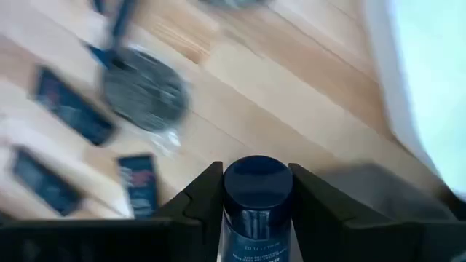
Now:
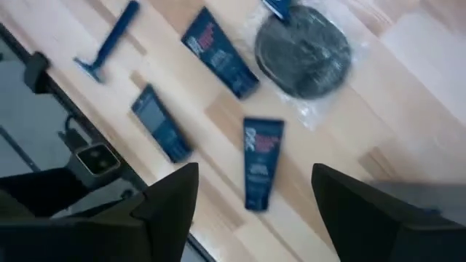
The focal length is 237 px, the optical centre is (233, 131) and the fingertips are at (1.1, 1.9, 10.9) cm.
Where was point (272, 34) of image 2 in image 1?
[114, 79]
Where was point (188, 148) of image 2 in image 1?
[76, 198]
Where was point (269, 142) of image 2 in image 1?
[145, 176]
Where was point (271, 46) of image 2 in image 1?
[117, 90]
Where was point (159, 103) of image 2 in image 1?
[34, 162]
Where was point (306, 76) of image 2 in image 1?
[151, 112]
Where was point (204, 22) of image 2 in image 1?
[49, 81]
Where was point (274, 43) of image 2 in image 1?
[117, 87]
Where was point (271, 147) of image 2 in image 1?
[148, 181]
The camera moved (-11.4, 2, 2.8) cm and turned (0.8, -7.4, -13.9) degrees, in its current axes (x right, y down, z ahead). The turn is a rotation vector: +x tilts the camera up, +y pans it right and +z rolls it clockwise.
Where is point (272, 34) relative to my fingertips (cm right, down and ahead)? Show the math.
In image 1: (114, 79)
Lens distortion: small
Without the rotation = (114, 79) rotated by (-0.8, 7.4, 13.9) degrees = (165, 63)
Shift in x = 165 - 272 = -107 px
Pixels from centre = 165 - 233 = -68 px
Depth = (focal length × move right - pixels from centre × move ahead) / shift = (237 × (-11.4) - (-68) × 2.8) / (-107) = (-2701.8 - (-190.4)) / (-107) = -2511.4 / (-107) = 23.5 cm
Right of the camera = (x - centre x) × depth / focal length = (272 - 233) × 23.5 / 237 = 3.9 cm
Down from the camera = (y - centre y) × depth / focal length = (34 - 131) × 23.5 / 237 = -9.6 cm
From the fingertips = (right, down, depth) - fingertips = (3.9, -9.6, 23.5) - (1.1, 1.9, 10.9) = (2.8, -11.5, 12.6) cm
If I closed now, would that point be between the fingertips? no
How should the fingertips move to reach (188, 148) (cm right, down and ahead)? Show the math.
In image 1: (76, 198)
Lens distortion: small
Without the rotation = (76, 198) rotated by (-0.8, 7.4, 13.9) degrees = (106, 163)
Shift in x = 106 - 188 = -82 px
Pixels from centre = 106 - 233 = -127 px
Depth = (focal length × move right - pixels from centre × move ahead) / shift = (237 × (-11.4) - (-127) × 2.8) / (-82) = (-2701.8 - (-355.6)) / (-82) = -2346.2 / (-82) = 28.6 cm
Right of the camera = (x - centre x) × depth / focal length = (188 - 233) × 28.6 / 237 = -5.4 cm
Down from the camera = (y - centre y) × depth / focal length = (148 - 131) × 28.6 / 237 = 2.1 cm
From the fingertips = (right, down, depth) - fingertips = (-5.4, 2.1, 28.6) - (1.1, 1.9, 10.9) = (-6.5, 0.2, 17.7) cm
If I closed now, would that point be between the fingertips? no
